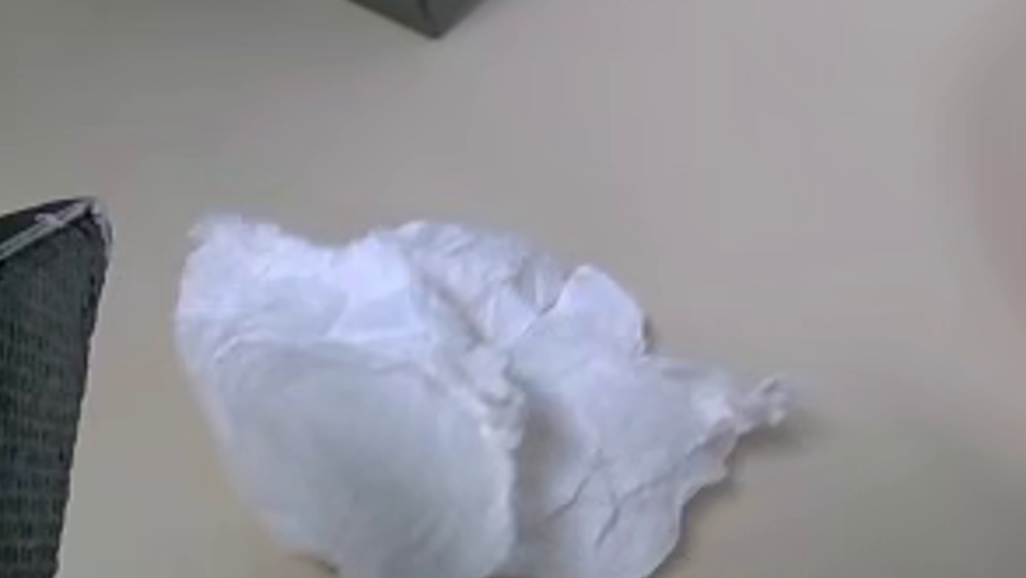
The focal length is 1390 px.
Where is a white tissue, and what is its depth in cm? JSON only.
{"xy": [446, 411], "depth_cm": 16.4}
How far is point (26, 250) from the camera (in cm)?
8.6
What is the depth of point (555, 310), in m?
0.200
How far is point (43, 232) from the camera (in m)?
0.089
